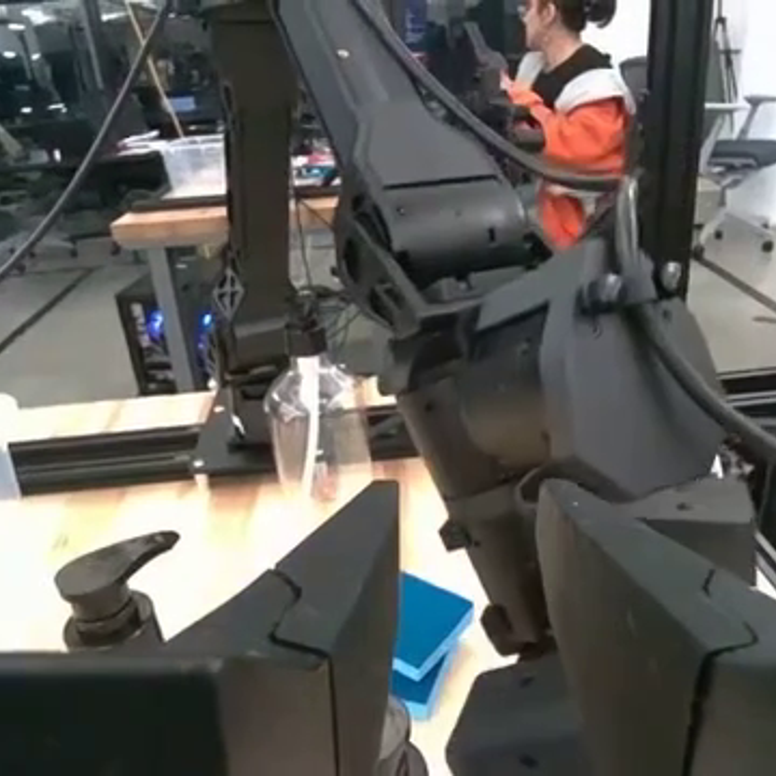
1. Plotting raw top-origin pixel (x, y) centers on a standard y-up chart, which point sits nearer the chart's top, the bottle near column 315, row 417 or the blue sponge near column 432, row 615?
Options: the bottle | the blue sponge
the blue sponge
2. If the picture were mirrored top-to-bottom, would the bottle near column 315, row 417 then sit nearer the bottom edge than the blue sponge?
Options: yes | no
yes
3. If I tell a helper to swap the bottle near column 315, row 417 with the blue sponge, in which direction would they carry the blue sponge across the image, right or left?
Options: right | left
left
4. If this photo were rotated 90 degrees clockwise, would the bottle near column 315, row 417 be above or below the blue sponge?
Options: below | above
above
